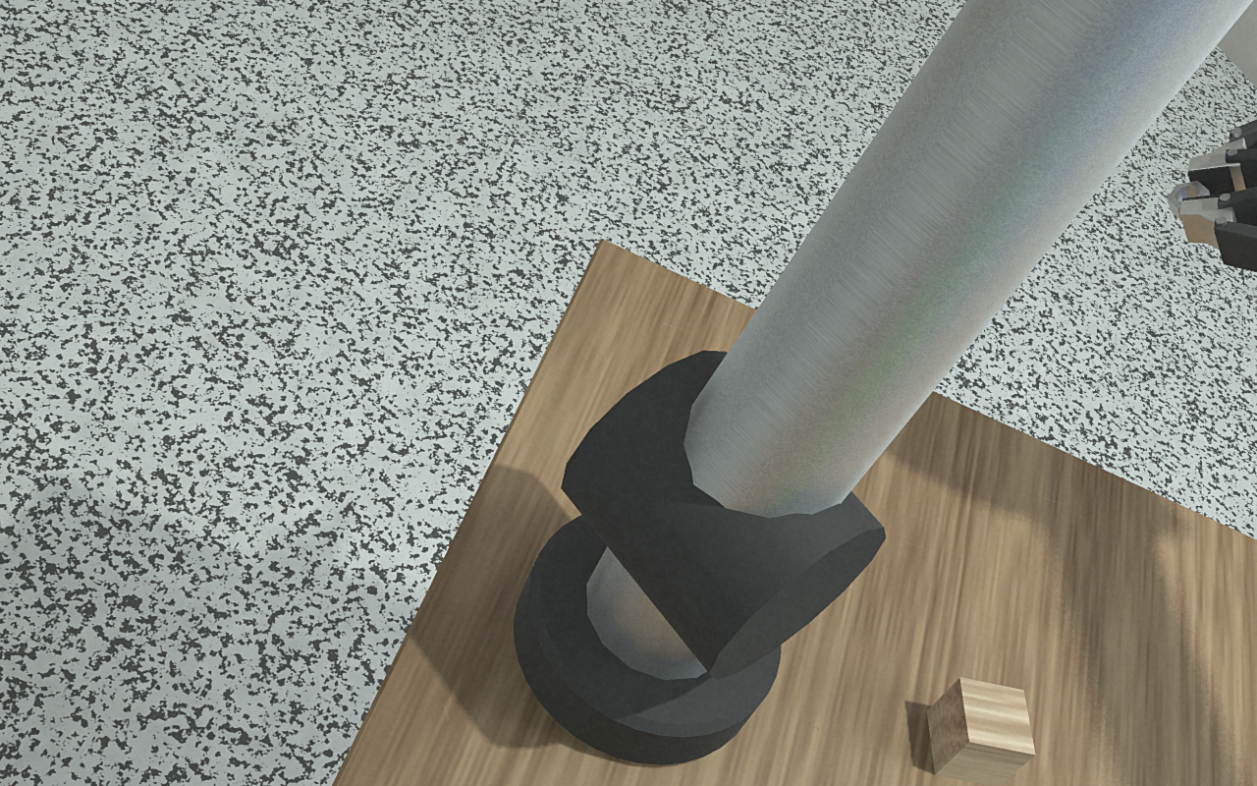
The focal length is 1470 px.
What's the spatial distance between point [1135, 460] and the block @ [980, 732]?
About 1.52 meters
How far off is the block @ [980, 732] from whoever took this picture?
About 0.69 meters
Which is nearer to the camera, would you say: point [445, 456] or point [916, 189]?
Point [916, 189]
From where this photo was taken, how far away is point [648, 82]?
About 2.32 meters
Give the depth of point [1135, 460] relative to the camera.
About 2.10 meters
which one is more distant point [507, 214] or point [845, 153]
Point [845, 153]
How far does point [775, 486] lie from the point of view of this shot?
About 0.56 meters
